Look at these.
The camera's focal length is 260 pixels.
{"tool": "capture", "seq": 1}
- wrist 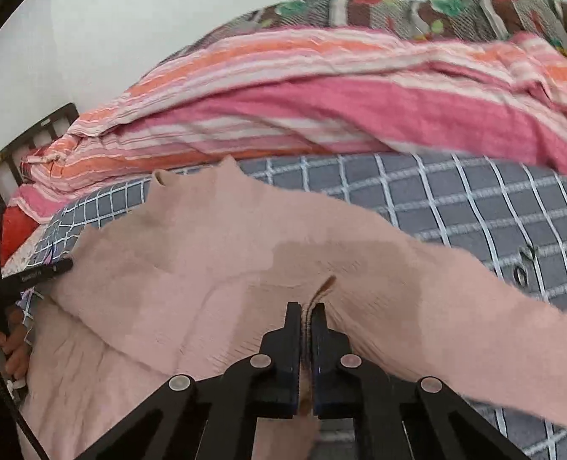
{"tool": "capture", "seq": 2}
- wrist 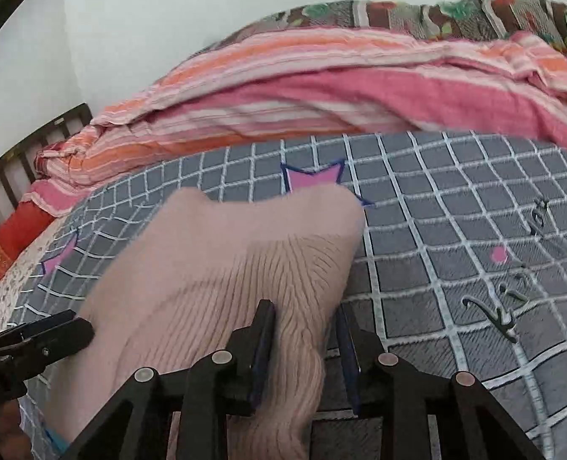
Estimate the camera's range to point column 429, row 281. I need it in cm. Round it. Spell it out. fifteen centimetres
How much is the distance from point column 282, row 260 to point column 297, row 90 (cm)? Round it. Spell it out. thirty centimetres
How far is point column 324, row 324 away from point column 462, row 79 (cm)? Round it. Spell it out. thirty-six centimetres
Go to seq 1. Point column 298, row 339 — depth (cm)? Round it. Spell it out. nine centimetres
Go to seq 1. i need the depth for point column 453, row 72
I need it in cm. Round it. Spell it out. twenty-two centimetres
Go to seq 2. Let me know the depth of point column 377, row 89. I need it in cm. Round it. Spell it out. thirty centimetres
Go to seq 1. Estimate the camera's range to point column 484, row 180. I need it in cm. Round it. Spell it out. twenty centimetres
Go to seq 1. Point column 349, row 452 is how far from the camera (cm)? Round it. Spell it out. nine centimetres
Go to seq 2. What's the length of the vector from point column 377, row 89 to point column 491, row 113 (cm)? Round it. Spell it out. seventeen centimetres
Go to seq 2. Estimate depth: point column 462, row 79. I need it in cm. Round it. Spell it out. twenty-five centimetres
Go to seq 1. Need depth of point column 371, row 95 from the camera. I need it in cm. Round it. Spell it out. twenty-six centimetres
